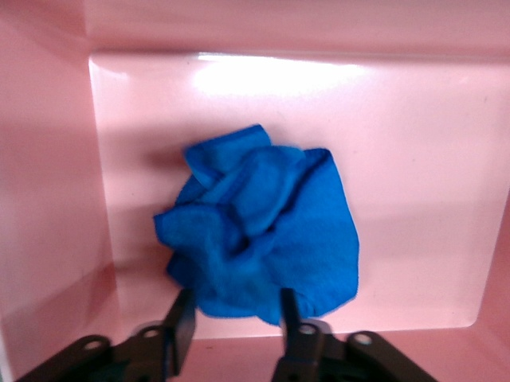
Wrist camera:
You point straight at the cloth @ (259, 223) after moving 0.5 inches right and 1.4 inches up.
The sideways correction needed to align the end effector with the pink tub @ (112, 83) is 3.1 inches left.
Aiming the end effector at the pink tub requires, in the camera image, a move up.
In the pointing direction, the distance still to close between the jaws and the cloth is 1.6 inches.
